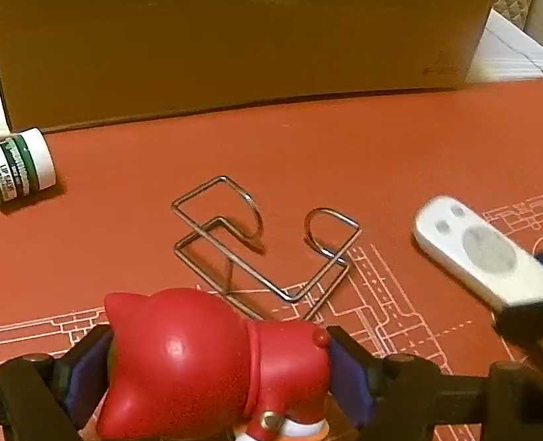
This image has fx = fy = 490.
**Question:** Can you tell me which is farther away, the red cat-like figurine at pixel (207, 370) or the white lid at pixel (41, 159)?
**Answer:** The white lid is deeper.

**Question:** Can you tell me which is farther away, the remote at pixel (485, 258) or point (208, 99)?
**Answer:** Point (208, 99) is deeper.

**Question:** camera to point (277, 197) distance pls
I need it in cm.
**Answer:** 25.4 centimeters, roughly.

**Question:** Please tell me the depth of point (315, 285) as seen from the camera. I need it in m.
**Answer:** It's 0.218 meters away.

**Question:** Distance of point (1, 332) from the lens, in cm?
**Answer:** Roughly 17.5 centimeters from the viewpoint.

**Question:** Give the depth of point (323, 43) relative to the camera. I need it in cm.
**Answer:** The depth is 28.9 centimeters.

